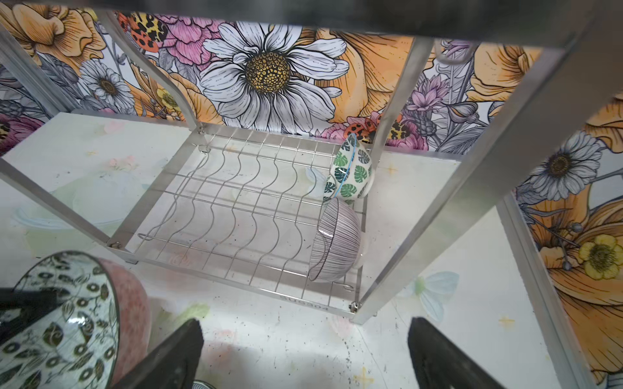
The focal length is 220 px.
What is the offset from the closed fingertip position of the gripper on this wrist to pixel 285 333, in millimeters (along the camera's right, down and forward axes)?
(-27, 121, 220)

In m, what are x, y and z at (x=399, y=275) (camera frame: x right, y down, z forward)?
(0.074, 0.051, 0.170)

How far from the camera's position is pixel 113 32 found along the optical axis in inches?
11.17

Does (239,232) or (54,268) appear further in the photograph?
(239,232)

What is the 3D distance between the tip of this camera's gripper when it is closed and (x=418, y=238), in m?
0.084

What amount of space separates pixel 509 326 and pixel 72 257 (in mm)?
516

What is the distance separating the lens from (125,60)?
509 mm

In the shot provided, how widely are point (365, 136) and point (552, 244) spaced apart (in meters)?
0.412

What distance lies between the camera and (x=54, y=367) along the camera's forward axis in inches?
6.93

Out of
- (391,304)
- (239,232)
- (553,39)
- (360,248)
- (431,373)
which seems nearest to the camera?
(553,39)

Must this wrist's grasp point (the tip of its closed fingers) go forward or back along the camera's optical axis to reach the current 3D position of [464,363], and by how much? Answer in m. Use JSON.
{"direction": "back", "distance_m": 0.029}

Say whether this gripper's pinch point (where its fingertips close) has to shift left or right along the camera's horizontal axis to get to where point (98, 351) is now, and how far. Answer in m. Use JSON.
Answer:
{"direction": "left", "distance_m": 0.177}

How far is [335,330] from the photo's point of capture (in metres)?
0.316

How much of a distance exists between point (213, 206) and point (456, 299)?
449mm

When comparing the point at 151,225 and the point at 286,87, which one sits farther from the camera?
the point at 286,87

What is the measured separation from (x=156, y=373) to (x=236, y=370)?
0.281 metres

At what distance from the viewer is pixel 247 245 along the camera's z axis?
38.7cm

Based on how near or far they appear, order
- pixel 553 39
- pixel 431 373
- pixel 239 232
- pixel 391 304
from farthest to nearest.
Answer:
1. pixel 239 232
2. pixel 391 304
3. pixel 431 373
4. pixel 553 39

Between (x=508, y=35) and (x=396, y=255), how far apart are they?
0.130 m

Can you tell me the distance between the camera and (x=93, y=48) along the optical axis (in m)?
0.502

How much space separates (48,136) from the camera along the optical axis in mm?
556

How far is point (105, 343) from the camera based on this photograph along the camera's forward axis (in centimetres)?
18.8

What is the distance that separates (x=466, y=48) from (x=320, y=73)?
25.8 centimetres

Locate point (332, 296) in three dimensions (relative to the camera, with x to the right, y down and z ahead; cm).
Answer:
(4.2, 13.2, 34.1)

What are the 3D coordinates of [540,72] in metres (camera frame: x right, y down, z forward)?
(0.068, -0.037, 0.064)

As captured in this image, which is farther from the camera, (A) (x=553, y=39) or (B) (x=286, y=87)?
(B) (x=286, y=87)

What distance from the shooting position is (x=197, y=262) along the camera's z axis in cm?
37.2
